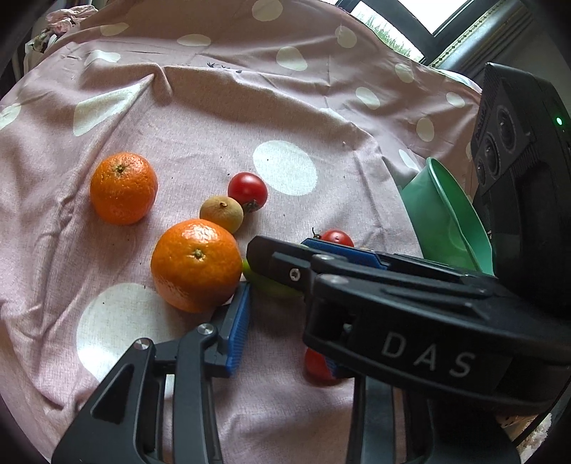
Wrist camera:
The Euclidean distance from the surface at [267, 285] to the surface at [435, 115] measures 65.5 centimetres.
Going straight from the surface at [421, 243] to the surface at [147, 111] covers 29.2 centimetres.
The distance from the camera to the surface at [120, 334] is 8.1 centimetres.
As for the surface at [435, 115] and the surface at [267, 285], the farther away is the surface at [435, 115].
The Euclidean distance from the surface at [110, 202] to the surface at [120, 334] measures 7.0 centimetres.
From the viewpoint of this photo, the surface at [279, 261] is 9.3 centimetres away.
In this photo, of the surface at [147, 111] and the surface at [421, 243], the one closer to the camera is the surface at [147, 111].
